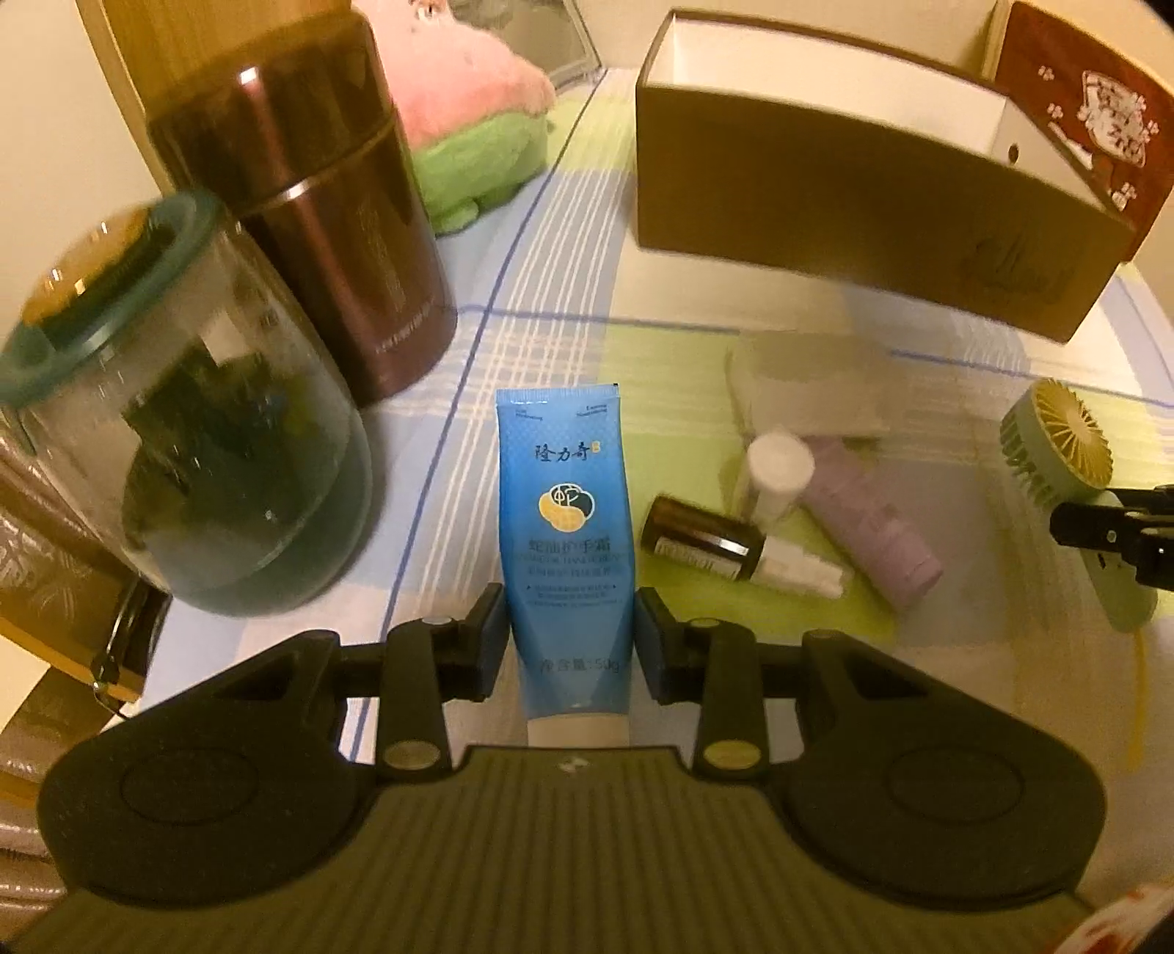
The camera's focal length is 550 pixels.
(1) Looking at the picture, what's the actual width of the blue tube (mm)?
Solution: 36 mm
(2) what depth is the blue tube at
I need it in mm.
Solution: 147 mm
(3) In three-dimensional space, how far apart are the blue tube seen at (569, 558) and the brown box seen at (789, 147) (mm)?
Solution: 249 mm
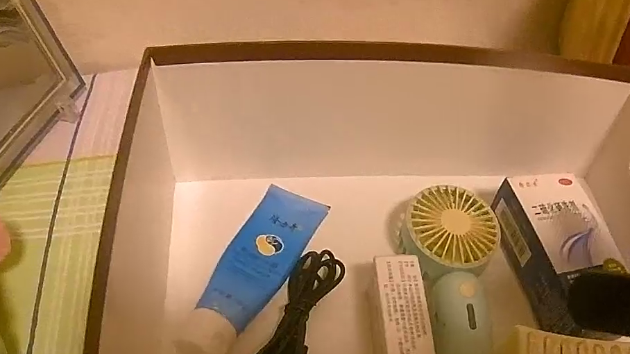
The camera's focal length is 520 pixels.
(4) what depth is the box seen at (556, 234) at
I need it in mm.
Solution: 292 mm
(5) In three-dimensional space, how far apart are the box seen at (556, 234) and the blue tube seen at (262, 253) (mm)?
Solution: 188 mm
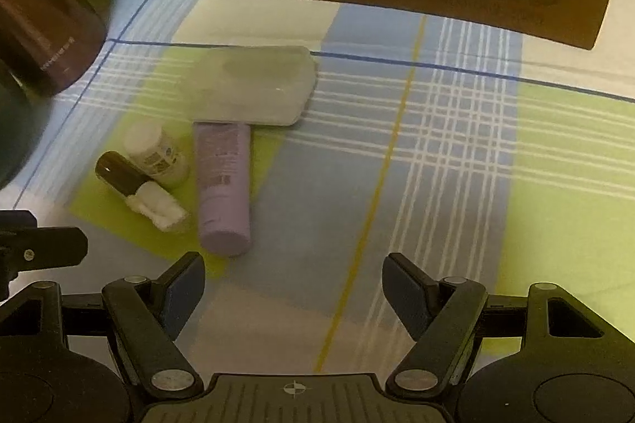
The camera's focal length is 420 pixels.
(6) what depth is the white jar at
I need it in mm.
Solution: 236 mm
